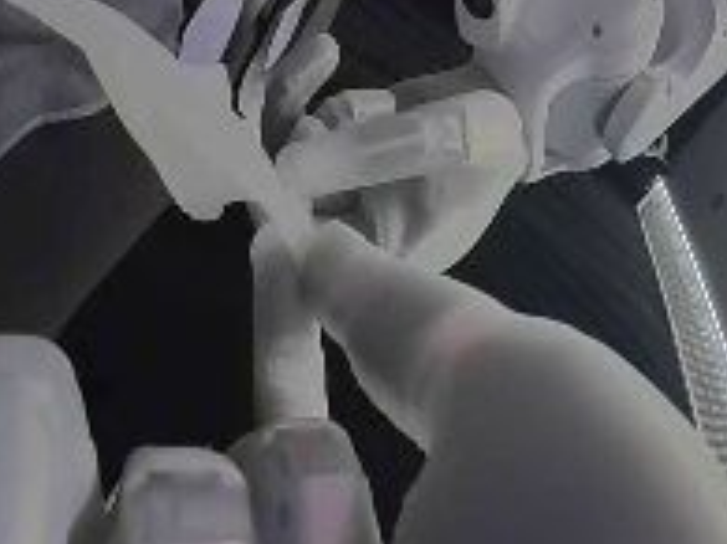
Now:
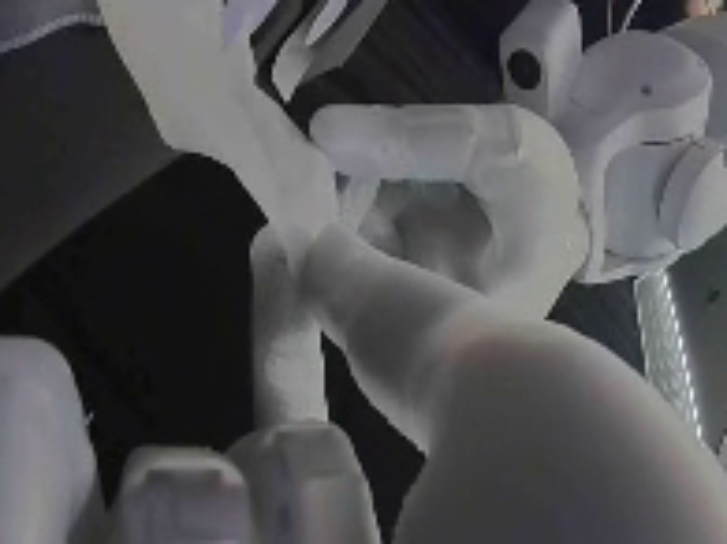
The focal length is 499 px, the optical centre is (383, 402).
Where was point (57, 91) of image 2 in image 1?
[34, 190]
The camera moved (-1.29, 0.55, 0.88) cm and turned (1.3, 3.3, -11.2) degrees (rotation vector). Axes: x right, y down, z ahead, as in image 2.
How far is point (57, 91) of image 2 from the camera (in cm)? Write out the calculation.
Same point in image 1: (34, 190)
Lens distortion: too large to triangulate
Depth ≈ 21.1 cm
